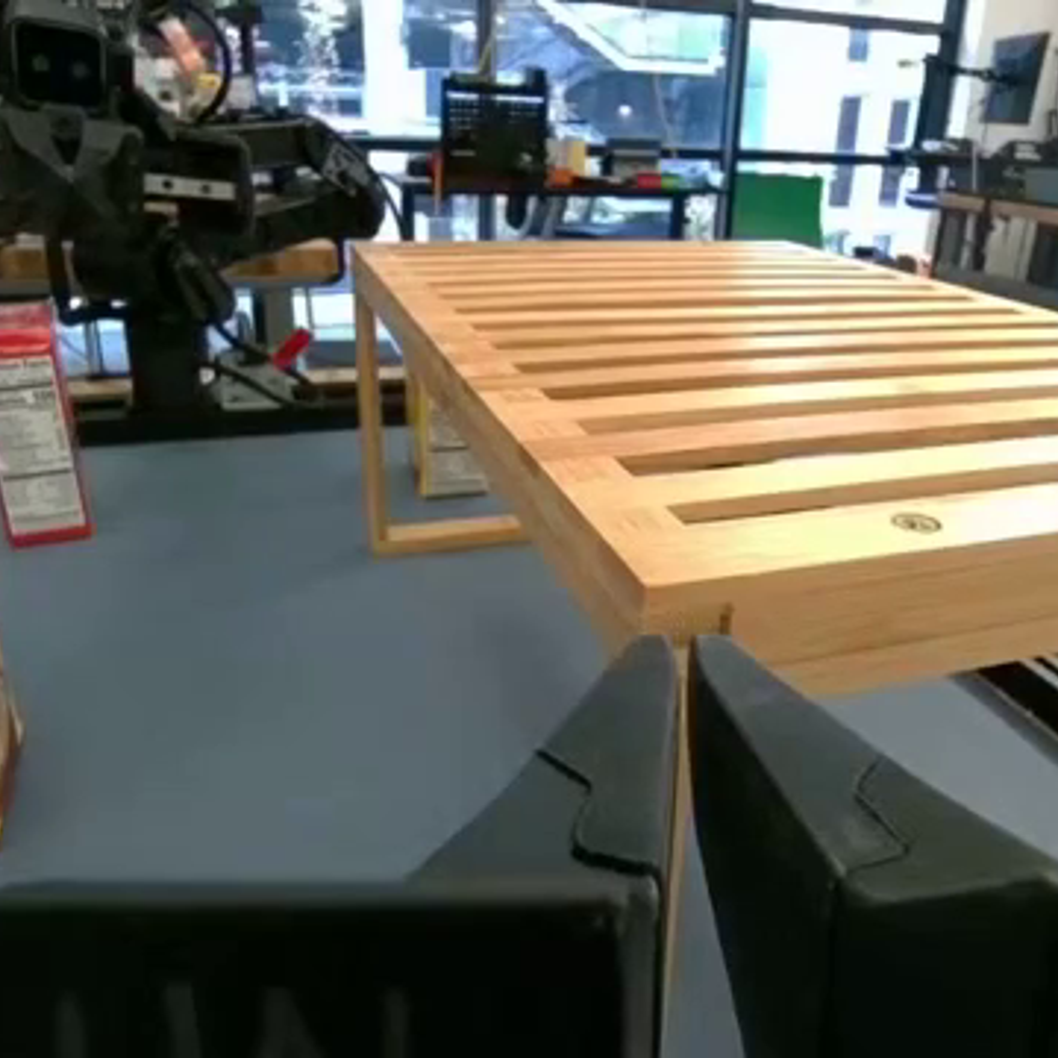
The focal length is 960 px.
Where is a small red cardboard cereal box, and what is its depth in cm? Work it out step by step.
Pixel: (22, 398)
Edges: (4, 307), (52, 543)
Apparent size = √((52 − 4)² + (543 − 307)²) = 241 px
Physical size ≈ 13.4 cm
Depth = focal length × physical size ÷ apparent size = 960 × 13.4 ÷ 241 = 53.4 cm
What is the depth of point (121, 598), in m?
0.48
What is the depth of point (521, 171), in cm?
283.0
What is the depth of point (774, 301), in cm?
32.2
